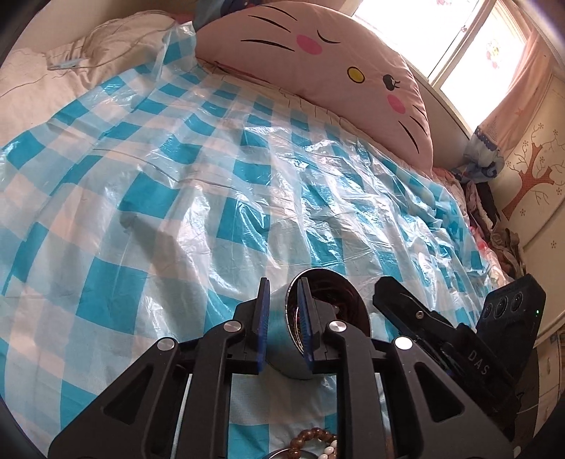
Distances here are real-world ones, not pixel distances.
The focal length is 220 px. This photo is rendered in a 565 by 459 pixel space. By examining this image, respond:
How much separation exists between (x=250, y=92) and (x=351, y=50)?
0.41 meters

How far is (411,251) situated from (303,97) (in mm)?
624

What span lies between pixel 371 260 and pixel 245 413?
0.24 meters

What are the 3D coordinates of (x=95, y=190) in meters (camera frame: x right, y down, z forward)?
(-0.184, -0.039, 0.155)

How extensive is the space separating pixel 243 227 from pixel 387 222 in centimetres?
27.9

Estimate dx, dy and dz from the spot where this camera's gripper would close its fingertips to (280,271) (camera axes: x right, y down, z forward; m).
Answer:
(0.000, 0.008, 0.091)

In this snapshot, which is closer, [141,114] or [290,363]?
[290,363]

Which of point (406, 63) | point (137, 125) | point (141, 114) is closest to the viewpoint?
point (137, 125)

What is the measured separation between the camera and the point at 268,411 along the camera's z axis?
12.7cm

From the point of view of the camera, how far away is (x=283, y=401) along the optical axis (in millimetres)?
138

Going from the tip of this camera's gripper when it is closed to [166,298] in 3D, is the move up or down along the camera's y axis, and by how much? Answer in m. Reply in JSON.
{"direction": "down", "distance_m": 0.019}

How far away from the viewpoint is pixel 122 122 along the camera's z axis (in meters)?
0.24

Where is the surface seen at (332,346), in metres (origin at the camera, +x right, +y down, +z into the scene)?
(0.020, 0.045, 0.074)

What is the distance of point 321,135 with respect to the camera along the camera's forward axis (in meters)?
0.56

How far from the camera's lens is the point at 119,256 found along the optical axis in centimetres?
14.9

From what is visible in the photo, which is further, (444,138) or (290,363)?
(444,138)

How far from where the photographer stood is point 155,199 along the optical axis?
196 mm

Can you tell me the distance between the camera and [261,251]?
8.75 inches

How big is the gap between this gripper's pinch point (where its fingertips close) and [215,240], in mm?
96

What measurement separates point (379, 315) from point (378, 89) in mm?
765

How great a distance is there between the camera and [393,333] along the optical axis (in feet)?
0.77

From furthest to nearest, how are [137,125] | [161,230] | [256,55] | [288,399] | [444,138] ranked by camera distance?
[444,138], [256,55], [137,125], [161,230], [288,399]

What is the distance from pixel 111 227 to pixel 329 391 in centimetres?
25.5

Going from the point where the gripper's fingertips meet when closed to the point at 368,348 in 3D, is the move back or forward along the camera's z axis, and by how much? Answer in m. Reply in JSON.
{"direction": "back", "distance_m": 0.064}

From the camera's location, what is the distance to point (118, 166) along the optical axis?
0.19 m

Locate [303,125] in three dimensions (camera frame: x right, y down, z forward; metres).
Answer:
(0.064, -0.296, 0.568)
